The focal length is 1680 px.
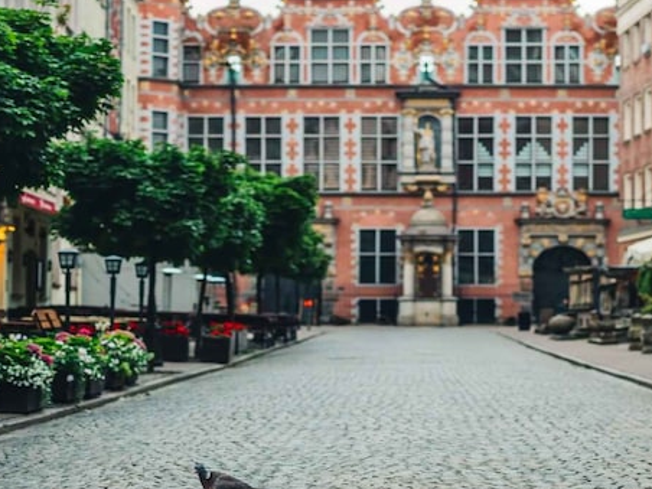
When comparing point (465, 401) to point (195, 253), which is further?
point (195, 253)

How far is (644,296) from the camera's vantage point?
1623 inches

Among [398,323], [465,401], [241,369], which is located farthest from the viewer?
[398,323]

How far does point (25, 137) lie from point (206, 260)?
64.5 ft

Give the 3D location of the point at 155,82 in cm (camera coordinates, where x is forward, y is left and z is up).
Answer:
(7518, 763, 721)

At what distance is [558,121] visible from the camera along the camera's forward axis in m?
77.1

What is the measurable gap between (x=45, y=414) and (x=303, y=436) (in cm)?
367

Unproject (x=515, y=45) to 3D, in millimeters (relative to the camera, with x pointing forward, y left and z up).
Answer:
(77428, -8762, 9194)

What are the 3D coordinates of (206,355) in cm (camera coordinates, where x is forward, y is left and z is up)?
(3298, 233, -218)

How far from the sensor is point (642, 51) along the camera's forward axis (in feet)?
206

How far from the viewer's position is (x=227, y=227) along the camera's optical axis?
33.5 meters

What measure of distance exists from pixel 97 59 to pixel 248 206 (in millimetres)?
16878

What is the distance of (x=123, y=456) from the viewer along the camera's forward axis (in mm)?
13538

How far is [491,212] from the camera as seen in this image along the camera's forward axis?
77.4m

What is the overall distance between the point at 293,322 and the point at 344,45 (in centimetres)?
3038

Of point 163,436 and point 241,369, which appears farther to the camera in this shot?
point 241,369

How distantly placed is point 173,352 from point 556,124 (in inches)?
1813

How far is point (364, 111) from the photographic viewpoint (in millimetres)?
77434

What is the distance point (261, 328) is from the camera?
42003 mm

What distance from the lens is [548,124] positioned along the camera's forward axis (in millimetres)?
77201

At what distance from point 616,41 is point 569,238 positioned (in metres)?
9.36

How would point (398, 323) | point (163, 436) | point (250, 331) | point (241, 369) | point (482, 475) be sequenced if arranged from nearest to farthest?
point (482, 475), point (163, 436), point (241, 369), point (250, 331), point (398, 323)

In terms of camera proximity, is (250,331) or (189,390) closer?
(189,390)
